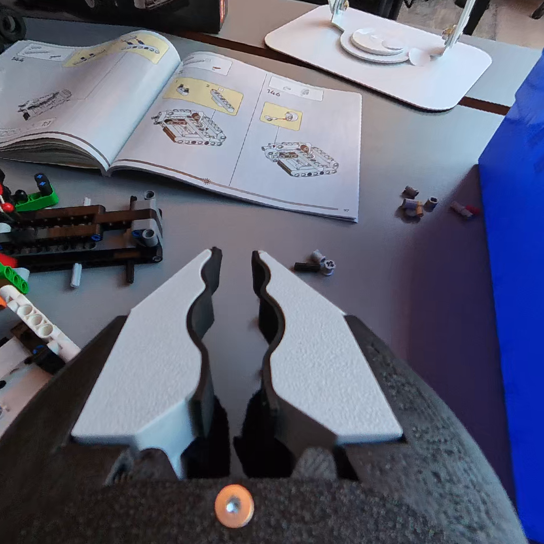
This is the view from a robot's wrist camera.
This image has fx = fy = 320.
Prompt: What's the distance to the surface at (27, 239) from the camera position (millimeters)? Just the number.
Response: 171

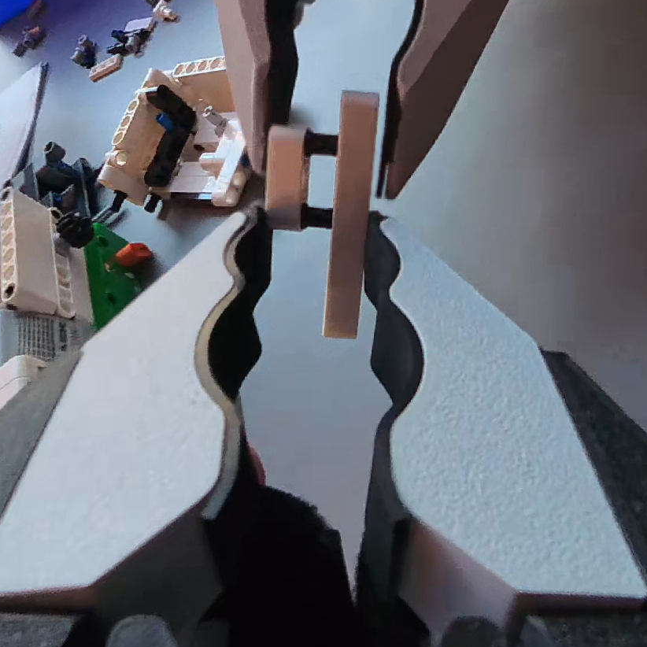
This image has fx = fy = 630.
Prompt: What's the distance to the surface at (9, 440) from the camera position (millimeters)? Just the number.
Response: 81

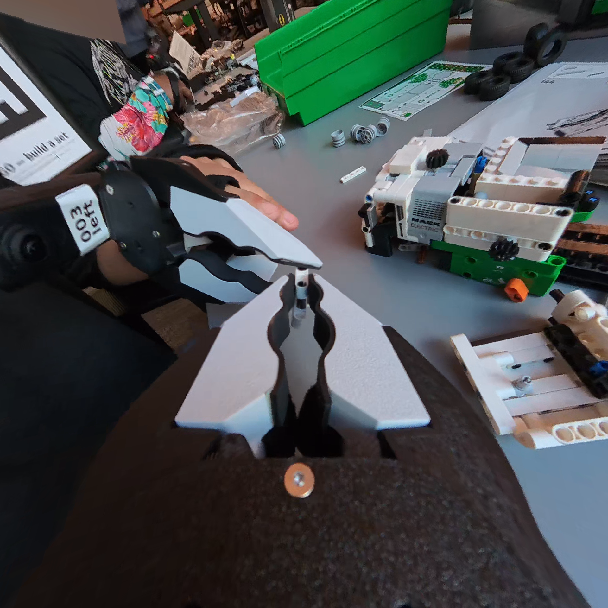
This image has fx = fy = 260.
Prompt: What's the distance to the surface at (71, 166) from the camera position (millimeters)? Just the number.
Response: 481

